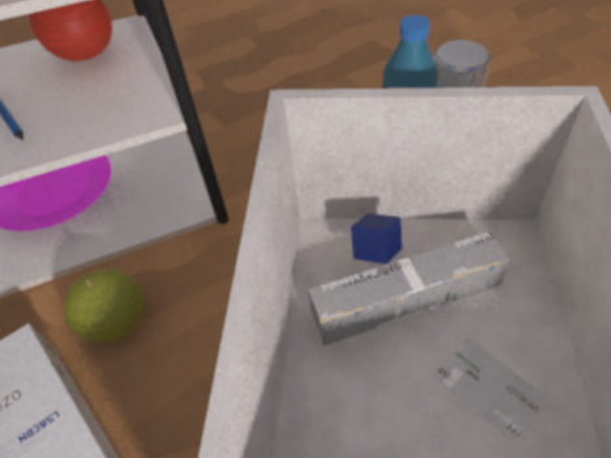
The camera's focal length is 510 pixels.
Q: How much extra depth does the plate @ [46, 196] have over the block @ [377, 238] in inches? Digits only.
A: 6.3
Q: Roughly how far is the pen @ [1, 110] from the block @ [377, 238] in the actual scene in inches? Digits only.
A: 15.4
Q: From this vantage point, how far off is the box @ [407, 287] in inches? Digits only.
A: 18.6
Q: Quick sanity check: the pen @ [1, 110] more than 9 inches out from the camera?
A: Yes
Q: At what distance from the camera does the point at [212, 431] appear in inches? Digits only.
A: 11.0
